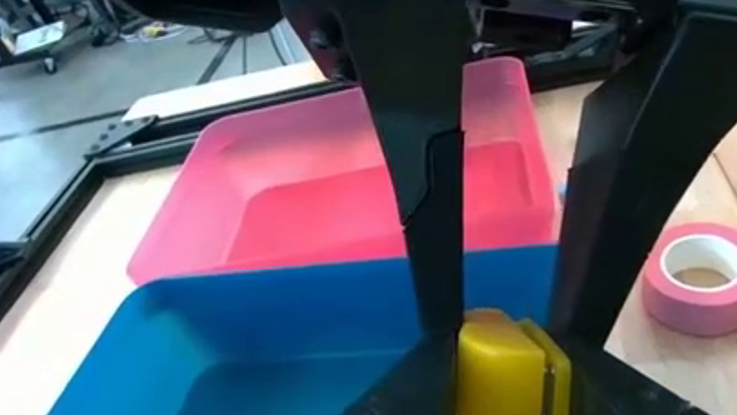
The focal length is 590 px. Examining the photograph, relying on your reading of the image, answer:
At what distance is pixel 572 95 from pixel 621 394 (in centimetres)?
47.4

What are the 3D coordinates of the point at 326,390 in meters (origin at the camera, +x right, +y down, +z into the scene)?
(-0.023, 0.103, 0.332)

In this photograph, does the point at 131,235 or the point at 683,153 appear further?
the point at 131,235

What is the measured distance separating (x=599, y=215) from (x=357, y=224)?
35.0 centimetres

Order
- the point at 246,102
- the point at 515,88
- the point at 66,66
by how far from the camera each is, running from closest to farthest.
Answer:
the point at 515,88, the point at 246,102, the point at 66,66

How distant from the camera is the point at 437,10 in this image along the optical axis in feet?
0.308

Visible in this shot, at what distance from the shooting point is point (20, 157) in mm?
3320

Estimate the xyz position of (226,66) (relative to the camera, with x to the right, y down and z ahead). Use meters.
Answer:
(-0.790, -0.795, 3.564)

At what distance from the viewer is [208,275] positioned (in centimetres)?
33.5

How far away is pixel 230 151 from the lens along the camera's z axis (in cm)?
50.7

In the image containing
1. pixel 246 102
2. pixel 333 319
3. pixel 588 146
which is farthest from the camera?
pixel 246 102

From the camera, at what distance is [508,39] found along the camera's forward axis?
0.423 ft

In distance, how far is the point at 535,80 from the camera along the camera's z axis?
53.1 cm

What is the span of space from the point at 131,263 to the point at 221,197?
12.1 cm

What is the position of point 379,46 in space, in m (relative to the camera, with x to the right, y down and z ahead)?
(0.002, -0.026, 0.100)

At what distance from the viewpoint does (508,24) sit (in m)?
0.123

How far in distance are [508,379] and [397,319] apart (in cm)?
23.5

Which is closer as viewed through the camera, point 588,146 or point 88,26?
point 588,146

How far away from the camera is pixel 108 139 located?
0.679 m

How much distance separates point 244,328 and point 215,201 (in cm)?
14.9

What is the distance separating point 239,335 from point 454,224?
0.906 ft

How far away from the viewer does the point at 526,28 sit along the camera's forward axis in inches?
4.88

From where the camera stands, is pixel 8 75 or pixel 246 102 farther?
pixel 8 75
